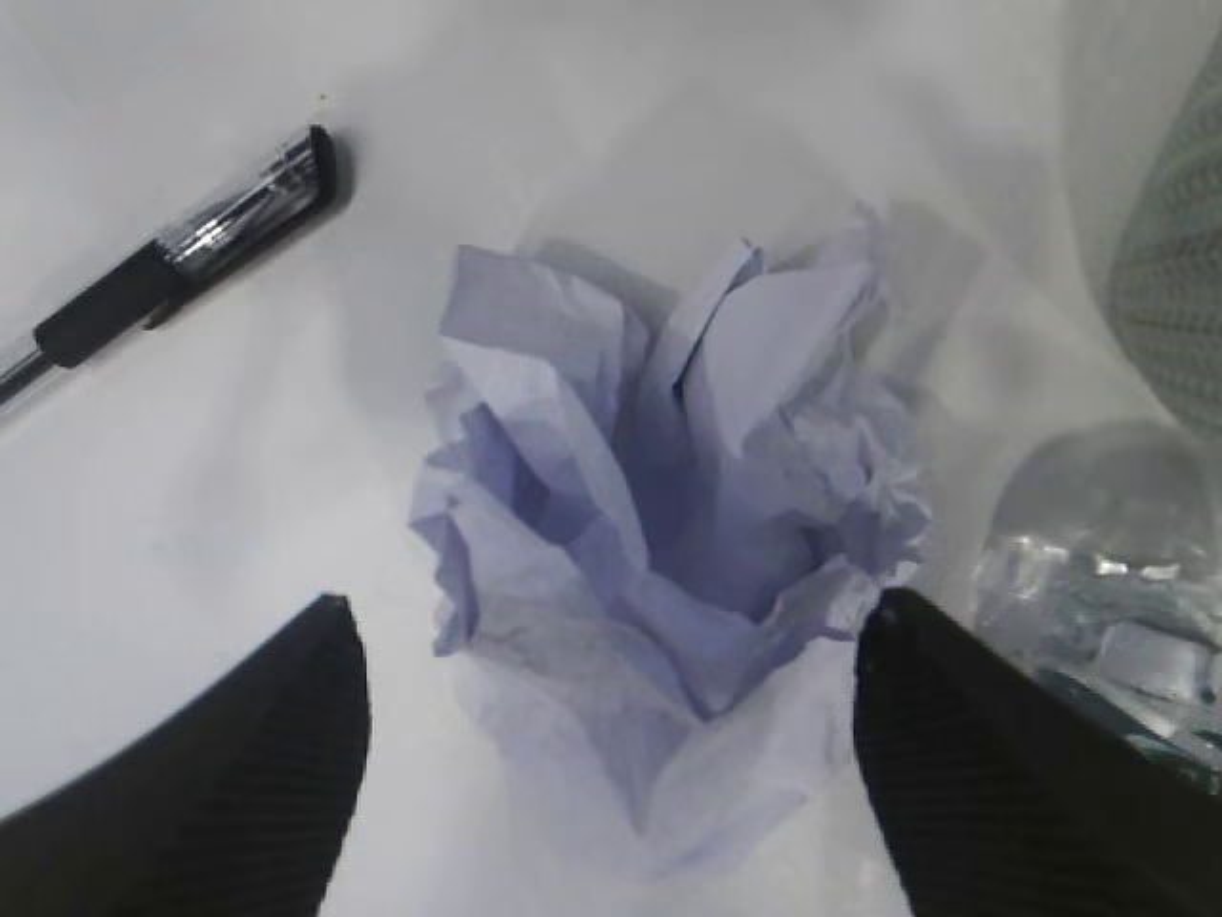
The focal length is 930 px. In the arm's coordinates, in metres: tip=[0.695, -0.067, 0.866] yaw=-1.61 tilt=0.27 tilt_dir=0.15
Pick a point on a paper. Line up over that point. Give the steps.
Paper: pixel (722, 472)
Going straight down, the gripper lands at: (616, 492)
Gap right in the picture ≈ 0.019 m
Gap up in the picture ≈ 0.012 m
Picture right, in the arm's axes = (cos(yaw), sin(yaw)) = (cos(-1.61), sin(-1.61)) = (-0.039, -0.999)
Picture up, in the arm's axes = (-sin(yaw), cos(yaw)) = (0.999, -0.039)
Move = gap right × picture right + gap up × picture up = 0.019 × (-0.039, -0.999) + 0.012 × (0.999, -0.039) = (0.011, -0.019) m
Target = tip + move = (0.695, -0.067) + (0.011, -0.019) = (0.706, -0.086) m
Length of the move = √(0.011² + (-0.019)²) = 0.022 m
Lined up to begin with (within 0.02 m)? 0.022 ≥ 0.02, so no
